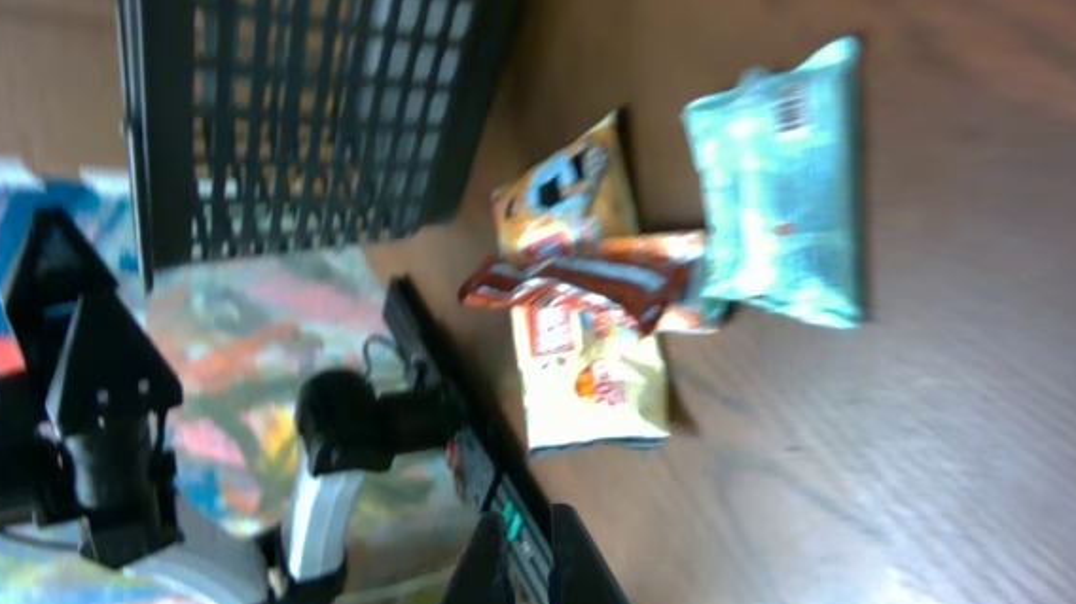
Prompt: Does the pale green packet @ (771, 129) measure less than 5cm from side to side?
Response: No

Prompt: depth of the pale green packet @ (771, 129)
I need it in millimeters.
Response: 293

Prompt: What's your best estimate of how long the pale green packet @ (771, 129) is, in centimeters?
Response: 11.7

